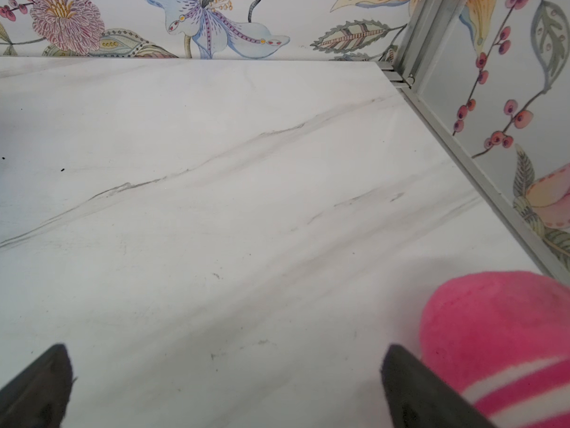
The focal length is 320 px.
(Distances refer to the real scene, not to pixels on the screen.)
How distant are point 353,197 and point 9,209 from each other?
260 millimetres

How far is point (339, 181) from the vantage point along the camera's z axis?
27.4 cm

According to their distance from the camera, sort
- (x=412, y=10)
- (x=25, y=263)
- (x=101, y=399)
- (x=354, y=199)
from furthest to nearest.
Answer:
(x=412, y=10) > (x=354, y=199) > (x=25, y=263) > (x=101, y=399)

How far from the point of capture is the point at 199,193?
239 millimetres

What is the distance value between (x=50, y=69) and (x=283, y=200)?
1.039 ft

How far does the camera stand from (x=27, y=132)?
9.69 inches

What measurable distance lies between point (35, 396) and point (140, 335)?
0.100 m

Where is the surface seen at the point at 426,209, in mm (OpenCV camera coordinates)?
(105, -5, 271)

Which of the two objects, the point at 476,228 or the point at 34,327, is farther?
the point at 476,228

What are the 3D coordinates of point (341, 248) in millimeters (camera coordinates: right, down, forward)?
(36, 21, 231)

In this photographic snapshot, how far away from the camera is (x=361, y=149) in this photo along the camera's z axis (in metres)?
0.308

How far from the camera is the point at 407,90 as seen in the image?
44.8 cm

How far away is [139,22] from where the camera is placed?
1.203 ft

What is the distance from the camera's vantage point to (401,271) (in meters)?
0.229

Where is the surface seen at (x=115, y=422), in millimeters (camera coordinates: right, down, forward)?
(-80, 91, 143)

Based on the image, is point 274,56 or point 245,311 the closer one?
point 245,311

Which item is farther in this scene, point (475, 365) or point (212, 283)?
point (212, 283)

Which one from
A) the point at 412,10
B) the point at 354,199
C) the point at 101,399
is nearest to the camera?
the point at 101,399

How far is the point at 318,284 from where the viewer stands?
210 millimetres

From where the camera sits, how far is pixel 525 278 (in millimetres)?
164

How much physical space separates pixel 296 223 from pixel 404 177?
0.367 ft

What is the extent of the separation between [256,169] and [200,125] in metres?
0.078
